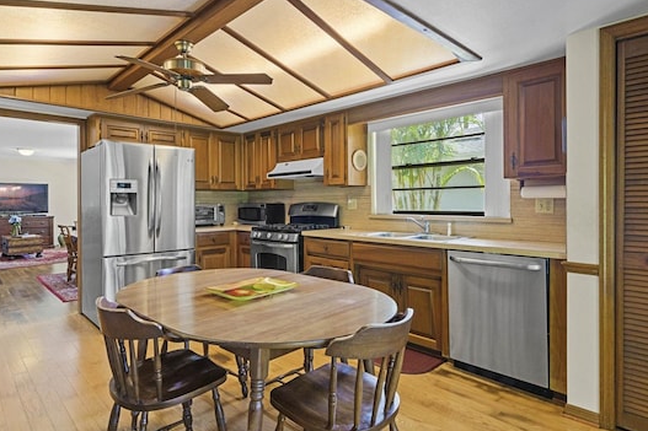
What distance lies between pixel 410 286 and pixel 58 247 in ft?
32.6

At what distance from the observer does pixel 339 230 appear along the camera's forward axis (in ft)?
13.1

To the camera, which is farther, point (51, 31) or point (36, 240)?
point (36, 240)

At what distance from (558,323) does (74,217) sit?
37.8ft

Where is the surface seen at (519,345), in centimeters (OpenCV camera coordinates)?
(120, 80, 251)

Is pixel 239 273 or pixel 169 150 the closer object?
pixel 239 273

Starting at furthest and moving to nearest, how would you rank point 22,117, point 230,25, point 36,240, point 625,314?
point 36,240
point 22,117
point 230,25
point 625,314

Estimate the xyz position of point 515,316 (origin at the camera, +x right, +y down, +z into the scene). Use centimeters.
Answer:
(118, 62, 252)

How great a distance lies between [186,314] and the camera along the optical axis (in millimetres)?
1540

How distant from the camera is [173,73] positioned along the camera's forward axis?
2237 millimetres

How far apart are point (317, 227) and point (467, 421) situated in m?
2.34

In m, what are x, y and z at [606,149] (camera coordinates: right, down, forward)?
(1.47, -0.35, 2.11)

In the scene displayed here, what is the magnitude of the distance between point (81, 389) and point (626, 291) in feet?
10.5

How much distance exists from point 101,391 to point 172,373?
3.69ft

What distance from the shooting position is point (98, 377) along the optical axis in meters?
2.62

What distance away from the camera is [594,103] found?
2133mm

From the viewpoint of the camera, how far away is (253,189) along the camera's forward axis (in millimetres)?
5120

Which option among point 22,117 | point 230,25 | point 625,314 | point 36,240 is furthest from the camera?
point 36,240

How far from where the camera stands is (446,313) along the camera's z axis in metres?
2.88

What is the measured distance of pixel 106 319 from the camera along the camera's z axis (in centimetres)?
144

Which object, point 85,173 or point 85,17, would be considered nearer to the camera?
point 85,17

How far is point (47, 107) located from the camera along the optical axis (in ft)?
11.8

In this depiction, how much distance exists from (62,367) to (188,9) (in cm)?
262
